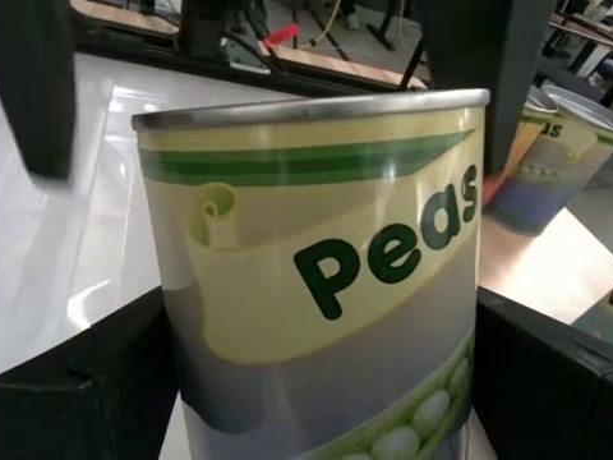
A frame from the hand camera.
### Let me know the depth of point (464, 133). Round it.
7 cm.

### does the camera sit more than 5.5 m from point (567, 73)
No.

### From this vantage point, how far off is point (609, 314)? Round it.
18 cm.

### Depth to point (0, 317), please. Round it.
21 cm.

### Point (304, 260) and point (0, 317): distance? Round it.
21 cm.

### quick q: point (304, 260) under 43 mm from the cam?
No.

